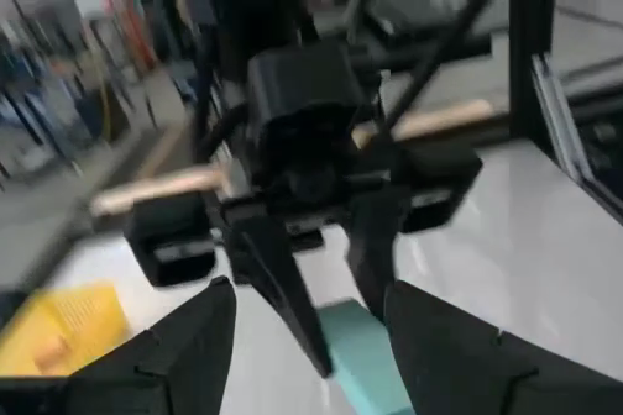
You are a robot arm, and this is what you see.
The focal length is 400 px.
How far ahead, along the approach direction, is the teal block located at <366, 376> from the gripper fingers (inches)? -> Approx. 1.3 in
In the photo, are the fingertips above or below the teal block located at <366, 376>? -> Above
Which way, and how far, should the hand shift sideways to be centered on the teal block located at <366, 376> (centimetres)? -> 2.6 cm right
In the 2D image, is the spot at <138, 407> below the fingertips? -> Yes
